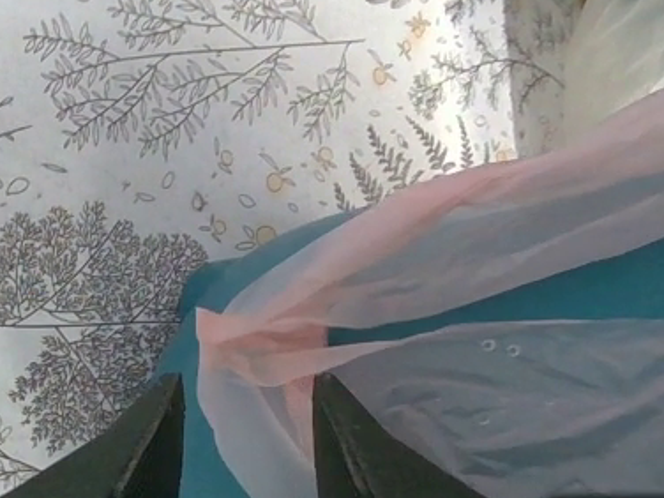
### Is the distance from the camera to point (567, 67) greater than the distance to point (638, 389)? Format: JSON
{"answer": true}

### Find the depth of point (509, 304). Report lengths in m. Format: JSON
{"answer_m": 0.144}

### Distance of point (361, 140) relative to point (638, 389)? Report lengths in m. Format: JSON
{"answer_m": 0.251}

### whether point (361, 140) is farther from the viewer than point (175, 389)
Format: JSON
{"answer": true}

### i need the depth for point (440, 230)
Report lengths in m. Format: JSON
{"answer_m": 0.145}

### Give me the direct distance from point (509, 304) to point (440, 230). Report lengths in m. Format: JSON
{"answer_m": 0.019}

